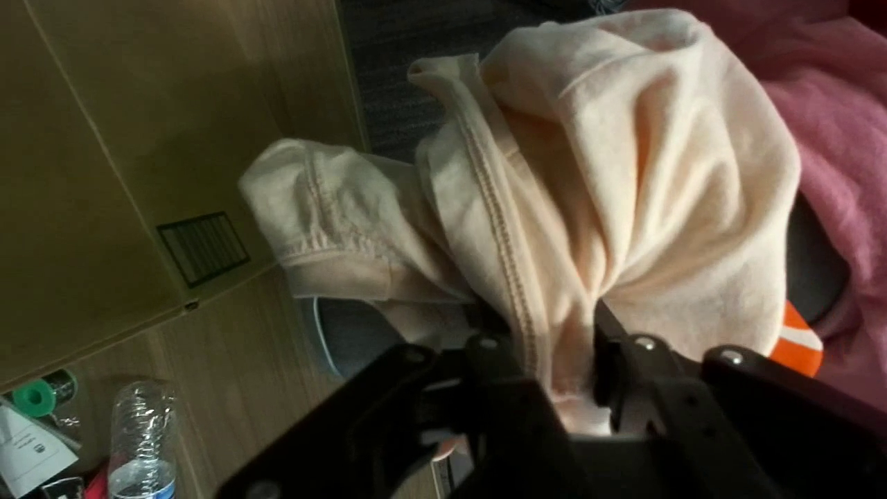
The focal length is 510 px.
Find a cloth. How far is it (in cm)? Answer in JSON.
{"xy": [599, 184], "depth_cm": 13.3}
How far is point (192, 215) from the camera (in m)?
0.308
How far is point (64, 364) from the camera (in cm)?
28.7
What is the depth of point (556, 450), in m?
0.083
